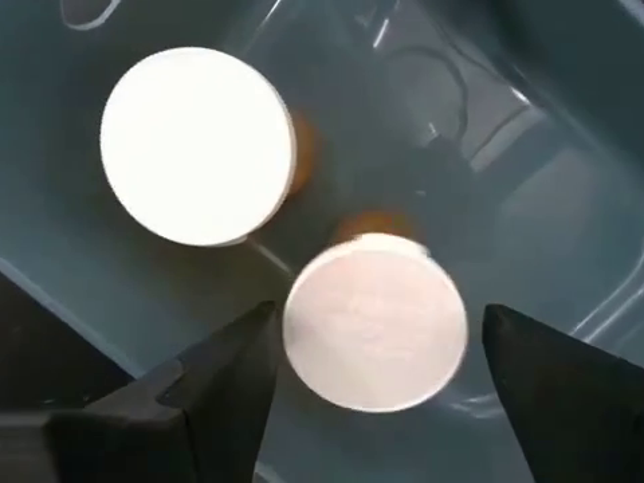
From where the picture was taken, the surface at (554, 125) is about 153 millimeters away.
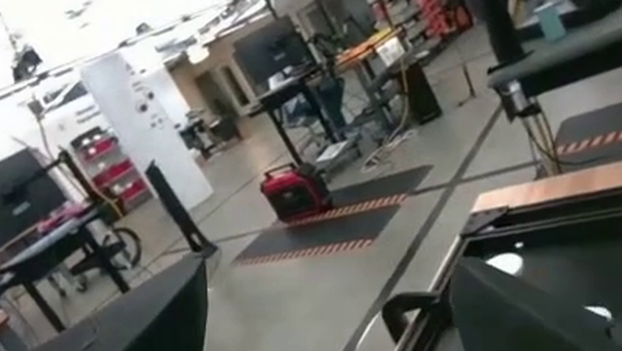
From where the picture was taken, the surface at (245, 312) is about 3030 millimeters away.
